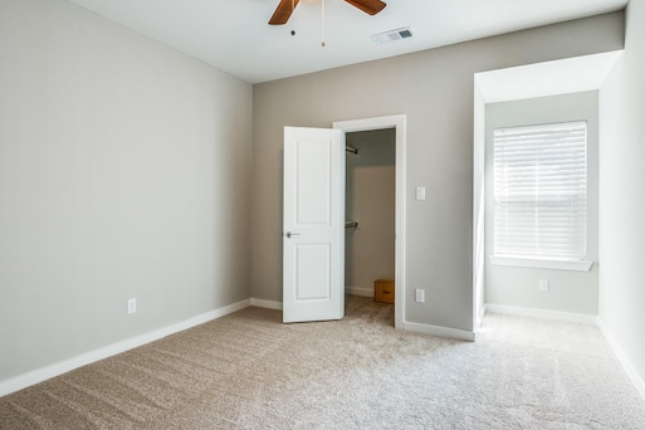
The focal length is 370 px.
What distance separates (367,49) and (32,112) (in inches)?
108

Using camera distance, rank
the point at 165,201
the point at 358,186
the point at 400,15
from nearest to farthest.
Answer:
the point at 400,15 → the point at 165,201 → the point at 358,186

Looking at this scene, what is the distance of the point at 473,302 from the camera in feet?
10.8

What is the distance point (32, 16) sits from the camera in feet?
8.12

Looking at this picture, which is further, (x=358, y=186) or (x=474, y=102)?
(x=358, y=186)

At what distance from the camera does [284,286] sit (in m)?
3.86

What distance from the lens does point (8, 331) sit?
235 cm

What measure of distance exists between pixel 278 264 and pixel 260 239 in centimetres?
39

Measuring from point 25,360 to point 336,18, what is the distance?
3.32 metres

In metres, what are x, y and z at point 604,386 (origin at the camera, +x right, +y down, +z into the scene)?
(1.90, 1.16, 2.46)

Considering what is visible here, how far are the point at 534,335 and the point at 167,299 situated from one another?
3485 mm

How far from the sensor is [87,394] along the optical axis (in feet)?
7.64

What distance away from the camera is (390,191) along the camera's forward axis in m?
4.91

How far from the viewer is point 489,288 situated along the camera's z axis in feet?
13.9

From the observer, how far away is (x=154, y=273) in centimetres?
333

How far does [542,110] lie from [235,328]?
3.95 metres

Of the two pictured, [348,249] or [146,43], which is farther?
[348,249]

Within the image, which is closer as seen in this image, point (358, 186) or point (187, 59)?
point (187, 59)

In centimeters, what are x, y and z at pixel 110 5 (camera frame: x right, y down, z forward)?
(-159, -156, 275)

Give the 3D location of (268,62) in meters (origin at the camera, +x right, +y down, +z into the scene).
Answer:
(-0.56, -1.59, 3.82)

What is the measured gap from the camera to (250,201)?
453 centimetres

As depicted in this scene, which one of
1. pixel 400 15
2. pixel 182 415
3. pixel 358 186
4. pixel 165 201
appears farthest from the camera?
pixel 358 186

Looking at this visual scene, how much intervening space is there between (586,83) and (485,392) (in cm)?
310
